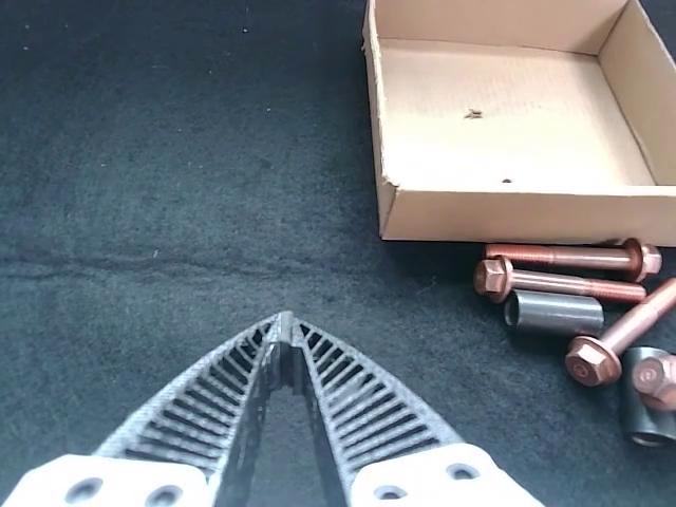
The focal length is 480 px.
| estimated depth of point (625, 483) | 15.8 centimeters |
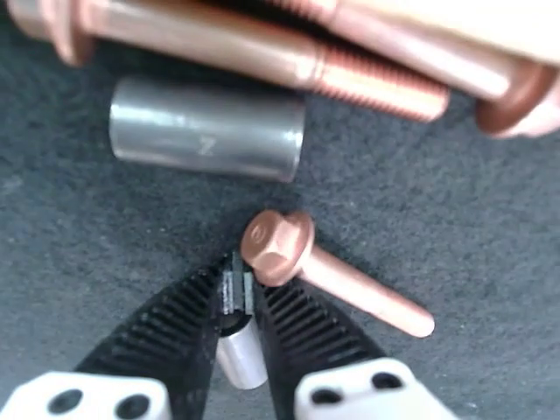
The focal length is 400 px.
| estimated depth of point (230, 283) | 12.0 centimeters |
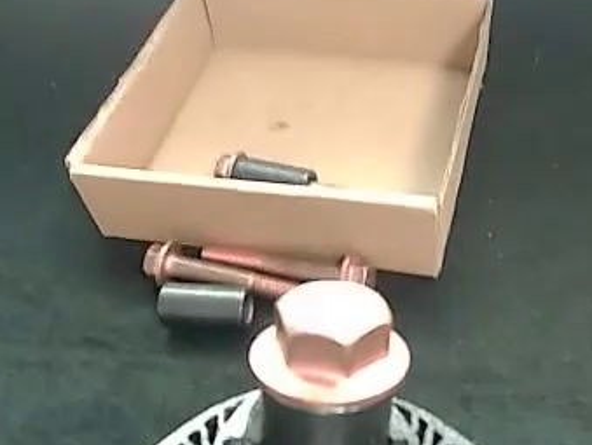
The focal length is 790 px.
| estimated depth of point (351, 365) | 11.0 centimeters |
